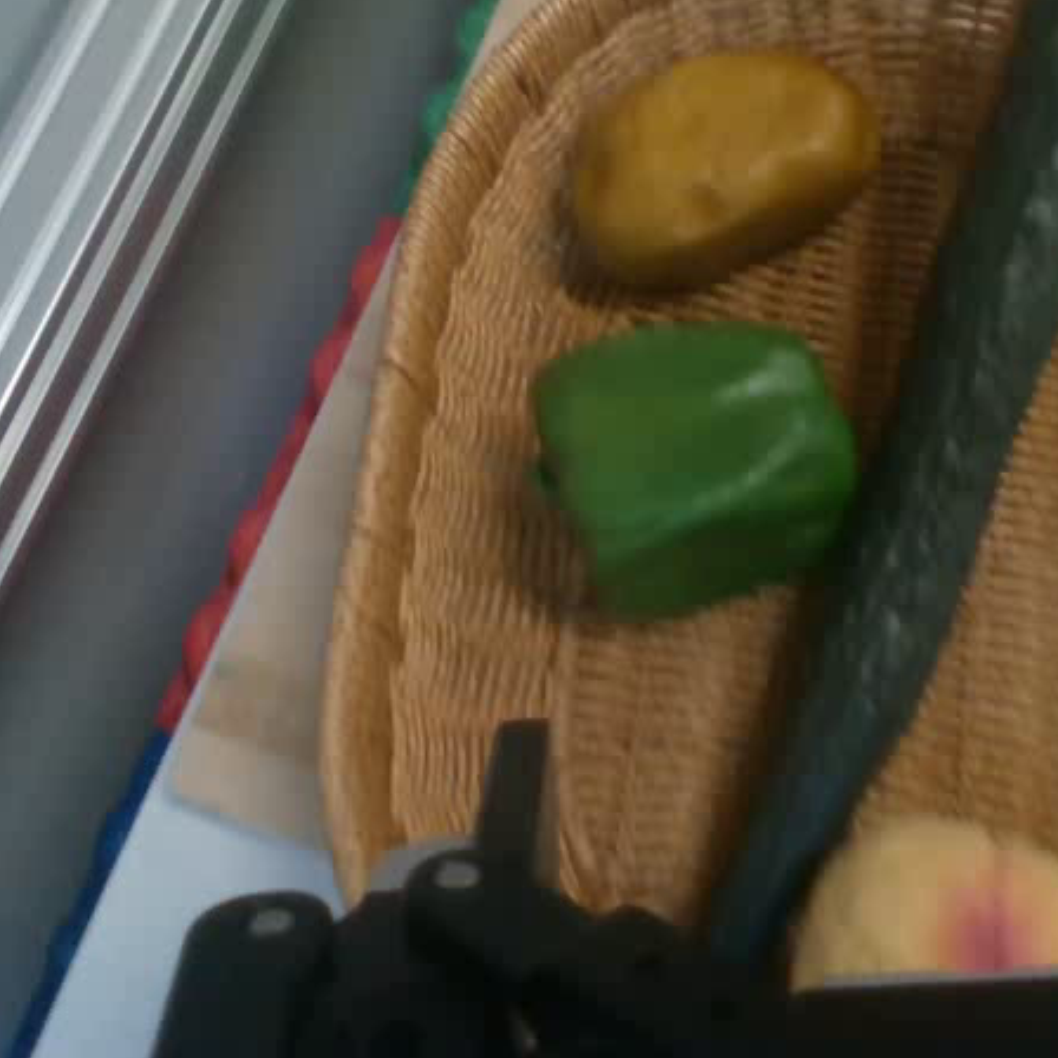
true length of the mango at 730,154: 9 centimetres.
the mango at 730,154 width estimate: 6 centimetres.
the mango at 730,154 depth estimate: 40 centimetres.
